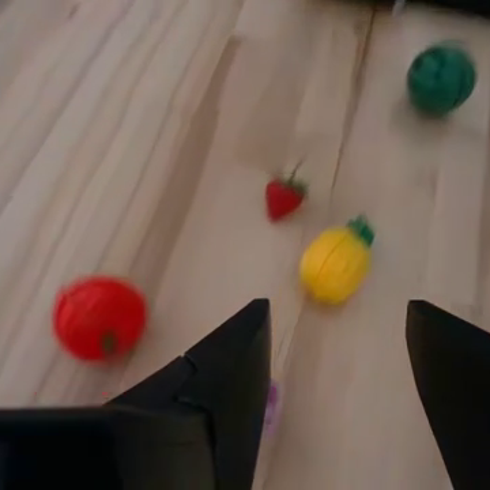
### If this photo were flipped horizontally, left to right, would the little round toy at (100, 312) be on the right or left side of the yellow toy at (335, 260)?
Right.

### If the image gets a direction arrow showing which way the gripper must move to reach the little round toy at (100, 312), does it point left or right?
Left.

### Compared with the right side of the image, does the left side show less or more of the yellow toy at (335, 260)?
Less.

